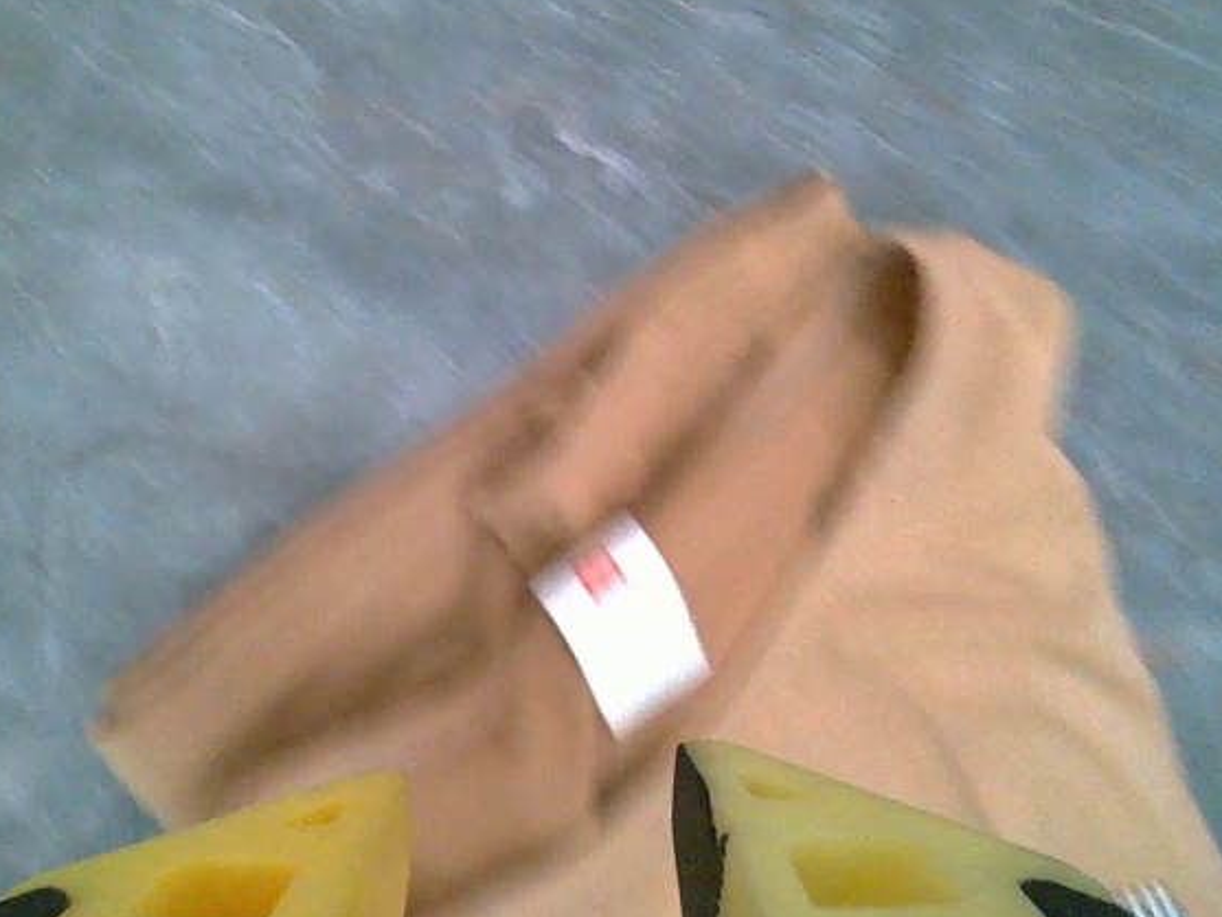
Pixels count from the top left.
Q: Which half, top or bottom, does the cloth seen at <815, 400> occupy after the frame is given a three-quarter turn anticlockwise?
A: bottom
Q: Which border of the frame, right or left, lies nearest the cloth seen at <815, 400>?
A: right
